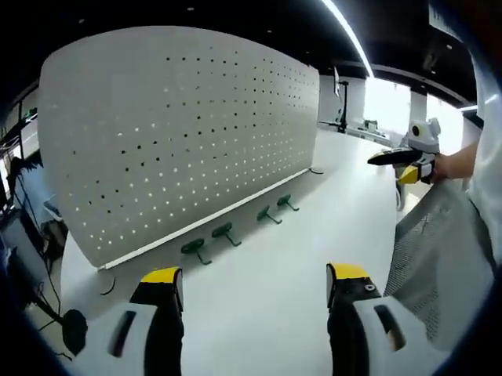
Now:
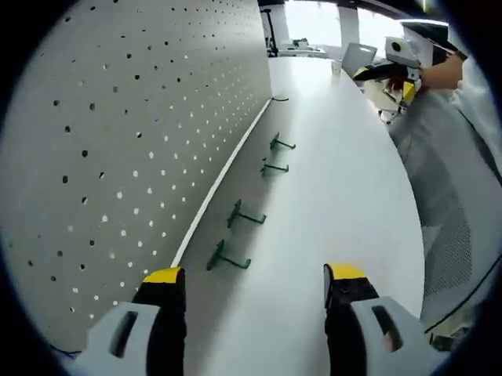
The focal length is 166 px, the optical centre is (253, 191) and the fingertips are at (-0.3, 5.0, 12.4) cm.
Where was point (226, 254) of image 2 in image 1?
[200, 251]
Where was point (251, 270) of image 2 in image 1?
[208, 268]
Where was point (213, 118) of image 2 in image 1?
[242, 164]
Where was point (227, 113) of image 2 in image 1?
[255, 164]
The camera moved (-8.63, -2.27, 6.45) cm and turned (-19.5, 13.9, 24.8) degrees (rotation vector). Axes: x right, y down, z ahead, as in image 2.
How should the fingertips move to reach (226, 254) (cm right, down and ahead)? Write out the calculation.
Same point in image 1: (200, 251)
Lens distortion: small
Without the rotation = (200, 251) rotated by (19.5, -13.9, -24.8) degrees = (179, 221)
Parallax in x = 179 − 226 = -47 px
Pixels from centre = 179 − 253 = -74 px
Depth = (focal length × move right − pixels from centre × move ahead) / parallax = (166 × (-8.63) − (-74) × 6.45) / (-47) = (-1432.58 − (-477.3)) / (-47) = -955.28 / (-47) = 20.3 cm
Right of the camera ≈ -3.5 cm
Down from the camera ≈ 8.2 cm
Offset = (right, down, depth) − fingertips = (-3.5, 8.2, 20.3) − (-0.3, 5.0, 12.4) = (-3.2, 3.2, 7.9) cm
Between the fingers? no
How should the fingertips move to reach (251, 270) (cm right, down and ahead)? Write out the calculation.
Same point in image 1: (208, 268)
Lens distortion: small
Without the rotation = (208, 268) rotated by (19.5, -13.9, -24.8) degrees = (195, 230)
Parallax in x = 195 − 251 = -56 px
Pixels from centre = 195 − 253 = -58 px
Depth = (focal length × move right − pixels from centre × move ahead) / parallax = (166 × (-8.63) − (-58) × 6.45) / (-56) = (-1432.58 − (-374.1)) / (-56) = -1058.48 / (-56) = 18.9 cm
Right of the camera ≈ -0.2 cm
Down from the camera ≈ 9.8 cm
Offset = (right, down, depth) − fingertips = (-0.2, 9.8, 18.9) − (-0.3, 5.0, 12.4) = (0.1, 4.8, 6.5) cm
Between the fingers? no
